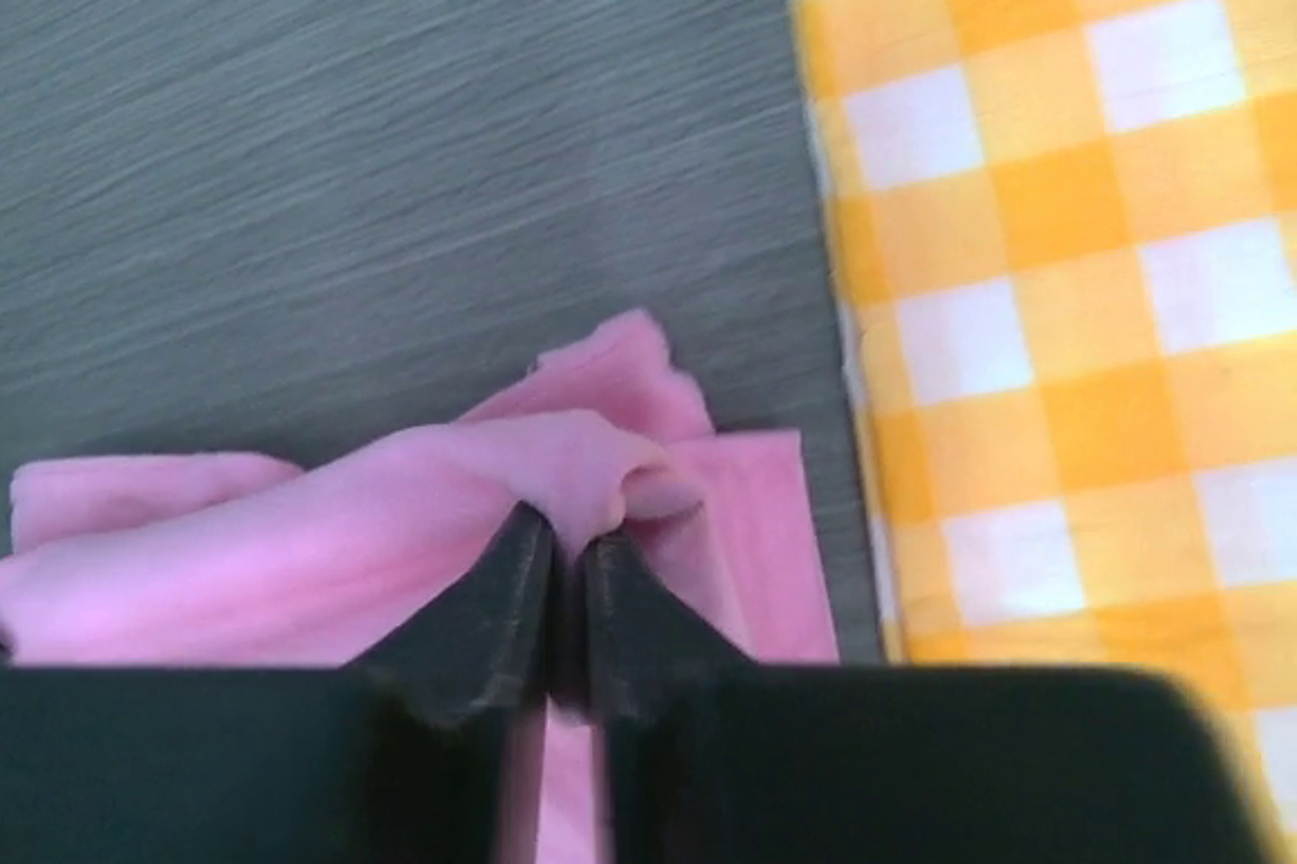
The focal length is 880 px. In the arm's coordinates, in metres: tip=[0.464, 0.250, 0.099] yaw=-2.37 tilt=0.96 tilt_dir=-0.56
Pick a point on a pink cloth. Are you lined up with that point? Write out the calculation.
Pink cloth: pixel (203, 557)
Spot straight below the gripper: (565, 533)
Offset right in the image ≈ -0.085 m
Offset up in the image ≈ -0.009 m
Image right, in the arm's axes = (cos(yaw), sin(yaw)) = (cos(-2.37), sin(-2.37)) = (-0.717, -0.697)
Image up, in the arm's axes = (-sin(yaw), cos(yaw)) = (0.697, -0.717)
Move = offset right × image right + offset up × image up = -0.085 × (-0.717, -0.697) + (-0.009) × (0.697, -0.717) = (0.055, 0.066) m
New position = tip + move = (0.464, 0.250) + (0.055, 0.066) = (0.519, 0.316) m
Length of the move = √(0.055² + 0.066²) = 0.086 m
Lined up (within 0.02 m)? 0.086 ≥ 0.02, so no
